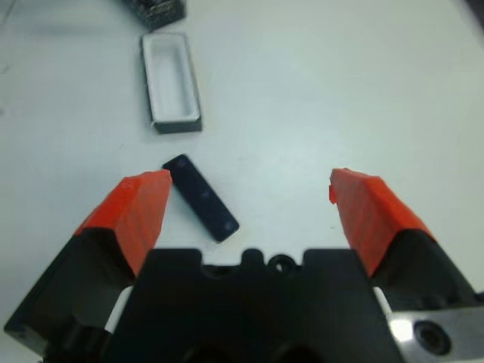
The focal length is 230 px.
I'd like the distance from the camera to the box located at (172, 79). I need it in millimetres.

217 mm

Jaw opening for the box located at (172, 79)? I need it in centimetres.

4.4 cm

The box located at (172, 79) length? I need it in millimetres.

103 mm

